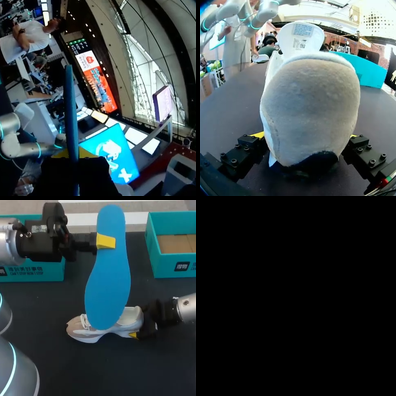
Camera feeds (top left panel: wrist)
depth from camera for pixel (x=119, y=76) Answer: 5.95 m or so.
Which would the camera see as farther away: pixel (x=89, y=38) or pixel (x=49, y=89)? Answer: The more distant is pixel (x=89, y=38).
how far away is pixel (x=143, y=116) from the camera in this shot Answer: Its depth is about 5.35 m.
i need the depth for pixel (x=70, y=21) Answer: Close to 5.85 m.
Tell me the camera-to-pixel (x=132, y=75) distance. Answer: It's about 5.63 m away.
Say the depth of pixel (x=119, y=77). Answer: About 5.98 m from the camera.
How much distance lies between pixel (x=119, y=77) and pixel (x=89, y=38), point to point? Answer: Roughly 3.39 m.
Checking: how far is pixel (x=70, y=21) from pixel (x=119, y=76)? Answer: Looks like 5.35 m.
